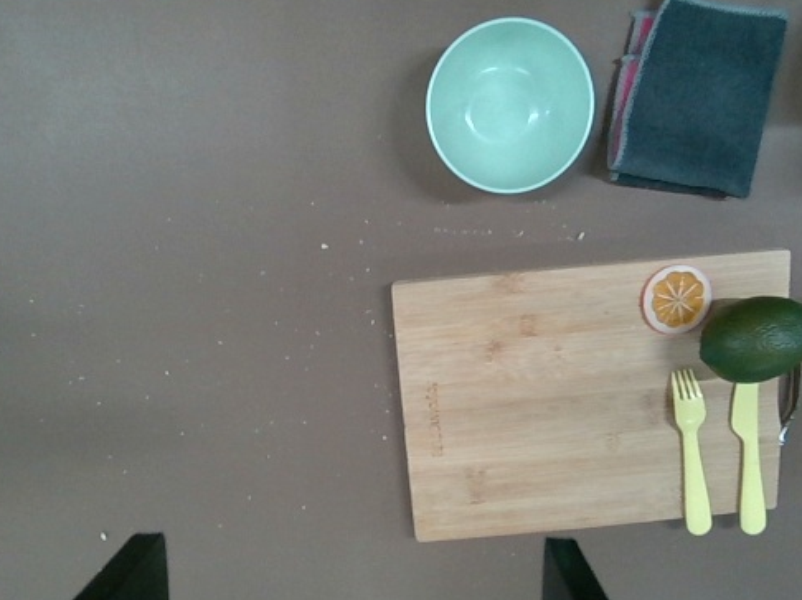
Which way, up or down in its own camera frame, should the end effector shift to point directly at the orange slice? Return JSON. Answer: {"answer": "up"}
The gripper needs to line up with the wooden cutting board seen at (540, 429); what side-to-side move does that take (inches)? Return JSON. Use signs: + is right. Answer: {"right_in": 5.2}
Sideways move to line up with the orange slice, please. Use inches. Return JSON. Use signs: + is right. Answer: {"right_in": 9.4}
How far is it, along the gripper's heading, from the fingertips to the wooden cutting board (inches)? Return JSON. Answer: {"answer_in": 15.0}
